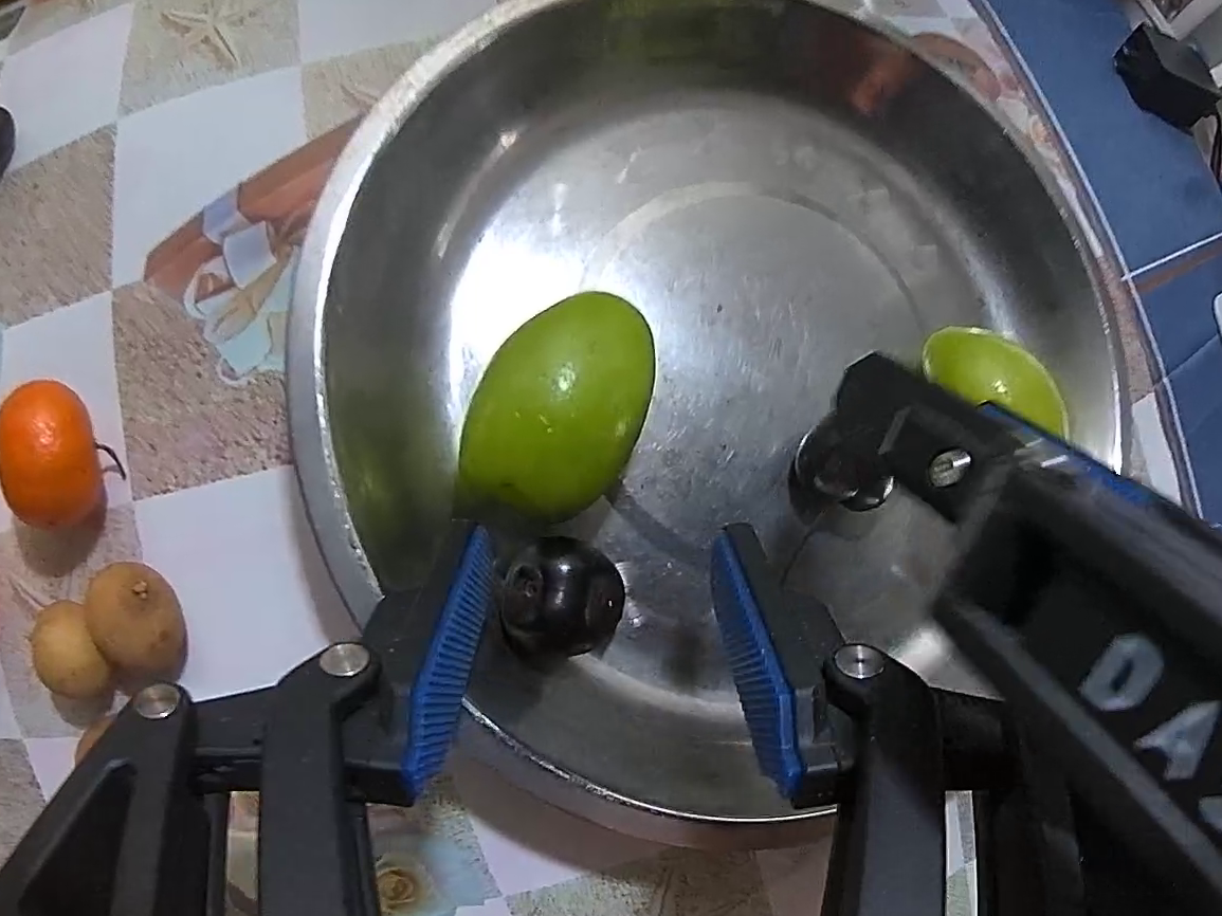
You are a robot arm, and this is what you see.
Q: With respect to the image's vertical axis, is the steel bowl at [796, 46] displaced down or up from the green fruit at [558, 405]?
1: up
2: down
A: 1
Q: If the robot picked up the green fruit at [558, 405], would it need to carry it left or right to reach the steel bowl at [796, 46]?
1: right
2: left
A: 1
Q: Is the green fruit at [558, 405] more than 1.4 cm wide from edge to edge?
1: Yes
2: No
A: 1
